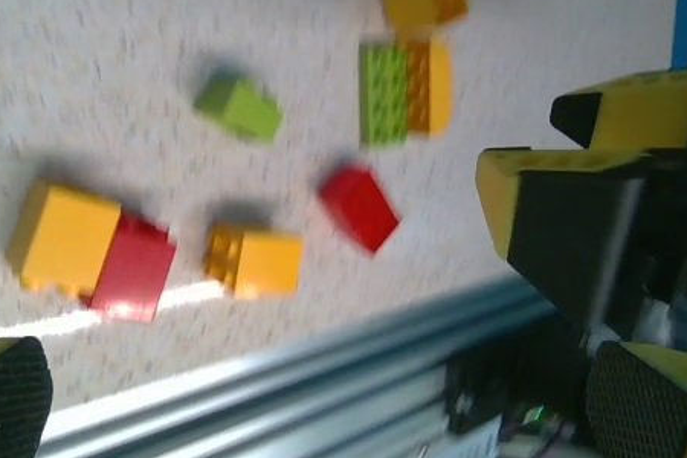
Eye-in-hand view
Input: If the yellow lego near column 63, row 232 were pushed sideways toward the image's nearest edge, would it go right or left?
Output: Left
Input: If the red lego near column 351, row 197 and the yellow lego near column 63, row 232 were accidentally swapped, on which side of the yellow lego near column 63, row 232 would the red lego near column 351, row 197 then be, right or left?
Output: Left
